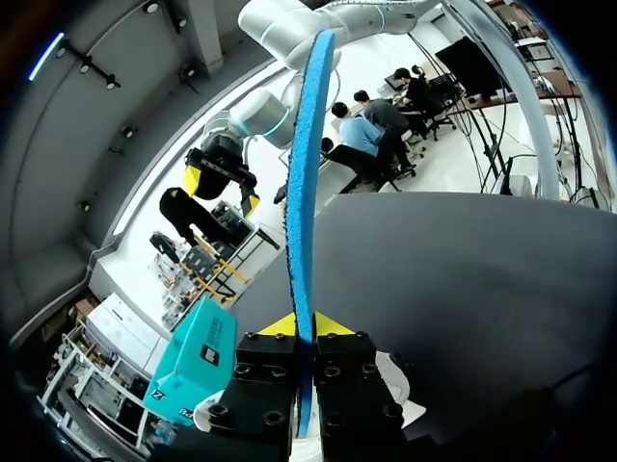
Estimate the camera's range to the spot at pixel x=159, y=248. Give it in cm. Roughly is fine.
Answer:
It's roughly 216 cm from the lens.
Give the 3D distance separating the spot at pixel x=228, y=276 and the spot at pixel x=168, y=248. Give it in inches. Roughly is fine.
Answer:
Close to 47 in.
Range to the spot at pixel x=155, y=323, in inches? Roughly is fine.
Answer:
94 in from the camera.
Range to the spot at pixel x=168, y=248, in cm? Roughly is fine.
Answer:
Close to 219 cm.
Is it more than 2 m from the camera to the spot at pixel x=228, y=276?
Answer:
yes
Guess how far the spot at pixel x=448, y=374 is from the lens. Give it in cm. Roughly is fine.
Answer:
Looks like 14 cm.
